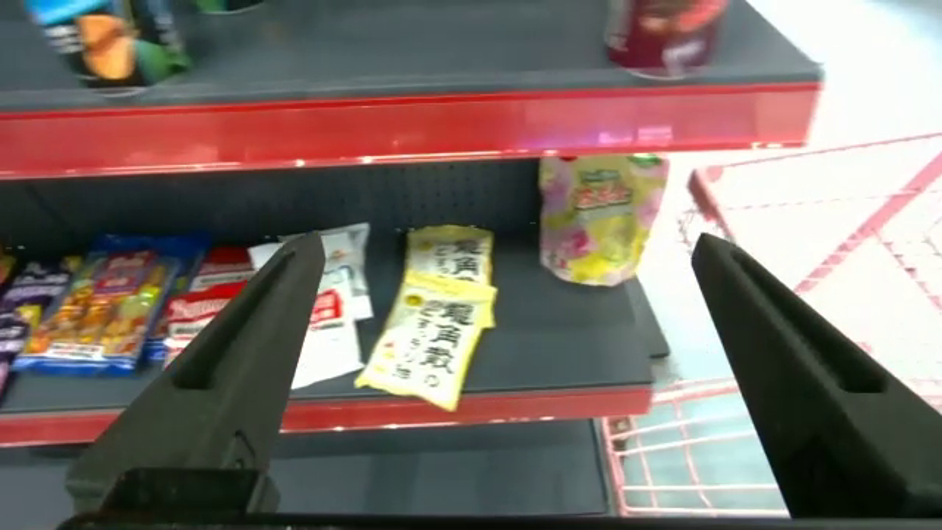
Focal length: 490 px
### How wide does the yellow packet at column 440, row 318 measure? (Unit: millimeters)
122

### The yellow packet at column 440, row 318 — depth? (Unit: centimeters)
66

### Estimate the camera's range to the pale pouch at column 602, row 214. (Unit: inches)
26

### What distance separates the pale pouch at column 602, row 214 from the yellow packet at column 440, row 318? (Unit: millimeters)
261

